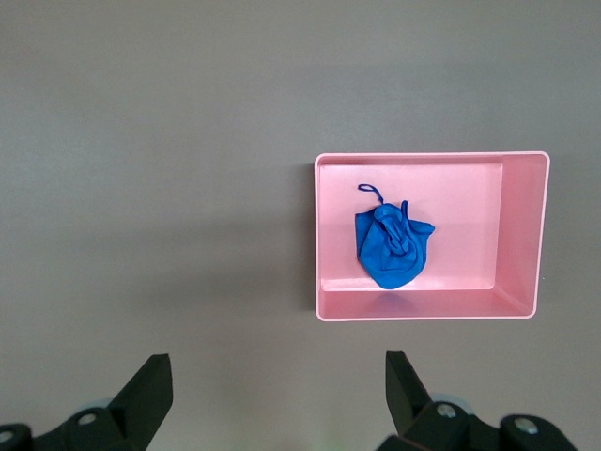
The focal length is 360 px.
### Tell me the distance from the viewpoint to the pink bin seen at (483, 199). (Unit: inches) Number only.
23.3

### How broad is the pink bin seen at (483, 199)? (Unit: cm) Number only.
33.0

